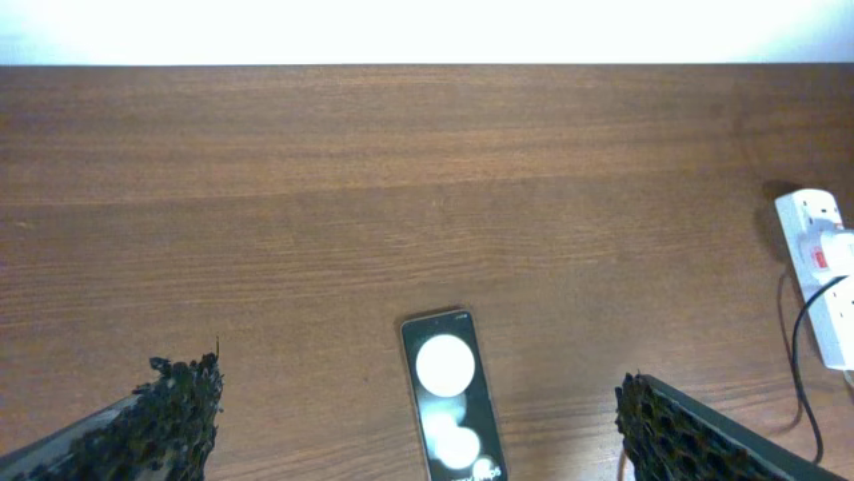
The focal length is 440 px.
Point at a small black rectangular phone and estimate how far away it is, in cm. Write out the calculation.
Location: (463, 454)
Endpoints: (417, 409), (488, 392)
Apparent size = sqrt((488 - 417)^2 + (409 - 392)^2) = 73 px
Actual size ≈ 7.0 cm
Depth = focal length * actual size / apparent size = 440 * 7.0 / 73 = 42.2 cm
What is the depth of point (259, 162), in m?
0.44
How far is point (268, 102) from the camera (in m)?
0.46
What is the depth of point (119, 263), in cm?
39.5
